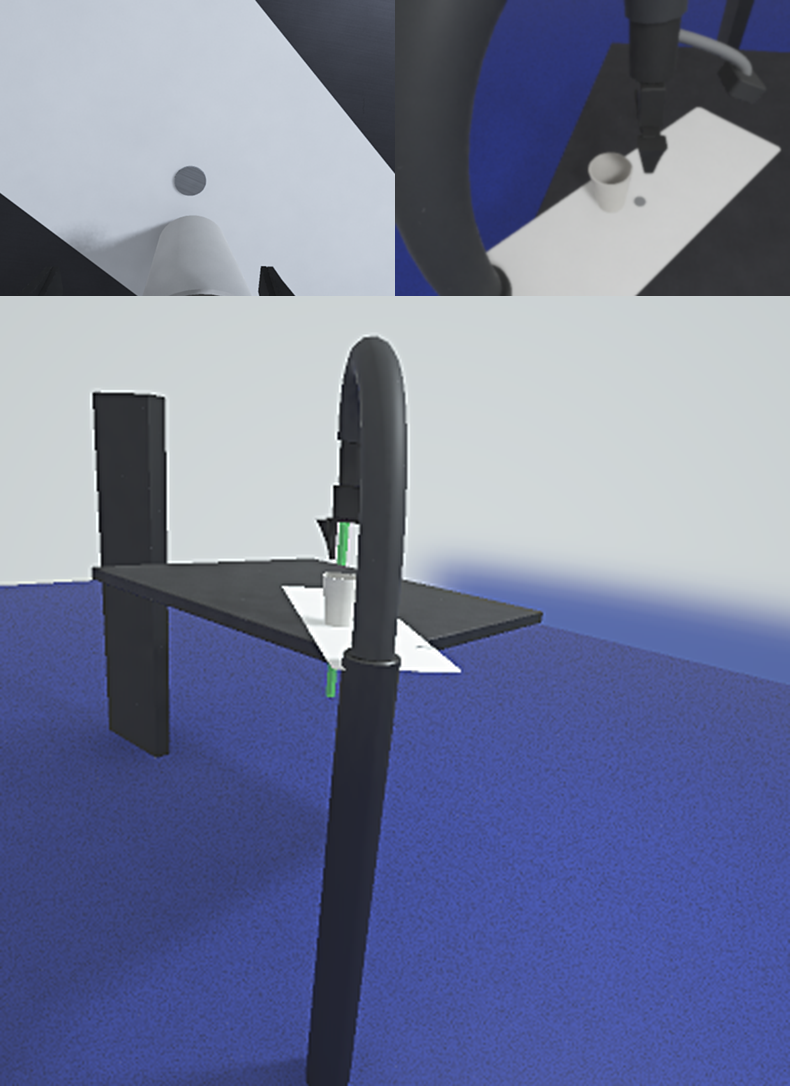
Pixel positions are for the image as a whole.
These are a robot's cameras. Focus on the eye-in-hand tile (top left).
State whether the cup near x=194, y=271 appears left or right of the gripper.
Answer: Right
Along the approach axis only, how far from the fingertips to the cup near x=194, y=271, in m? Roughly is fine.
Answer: 0.04 m
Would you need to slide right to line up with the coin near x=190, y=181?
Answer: Yes
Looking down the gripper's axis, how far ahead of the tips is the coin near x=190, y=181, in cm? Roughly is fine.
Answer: 11 cm
